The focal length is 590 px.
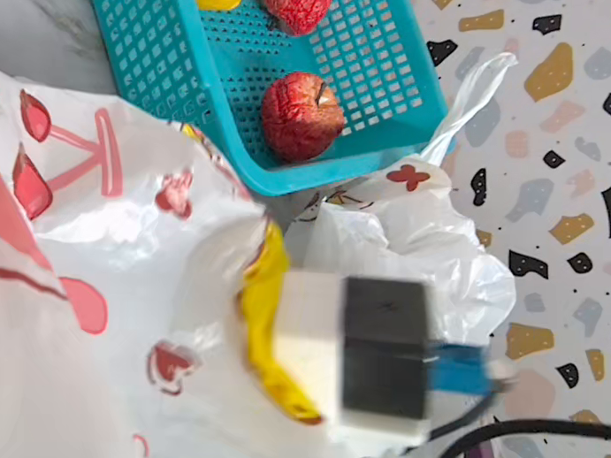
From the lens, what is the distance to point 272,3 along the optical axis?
55.5cm

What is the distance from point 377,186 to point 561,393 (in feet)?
1.557

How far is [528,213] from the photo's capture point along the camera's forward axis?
0.801 meters

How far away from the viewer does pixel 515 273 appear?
814 millimetres

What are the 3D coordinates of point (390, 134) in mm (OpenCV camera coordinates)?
(72, -84, 612)

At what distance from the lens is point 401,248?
42.3 centimetres

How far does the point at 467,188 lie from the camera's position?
828mm

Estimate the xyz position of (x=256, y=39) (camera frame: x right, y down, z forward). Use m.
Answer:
(-0.048, -0.166, 0.561)

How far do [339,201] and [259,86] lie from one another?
0.155 metres

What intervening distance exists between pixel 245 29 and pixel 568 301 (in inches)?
18.94

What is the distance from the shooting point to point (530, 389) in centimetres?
82.3

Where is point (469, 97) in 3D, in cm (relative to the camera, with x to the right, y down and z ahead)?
(12.4, -10.1, 54.1)

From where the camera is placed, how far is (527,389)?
82.4cm

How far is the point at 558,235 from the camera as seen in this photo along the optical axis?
0.789 metres

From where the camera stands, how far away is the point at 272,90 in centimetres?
50.3
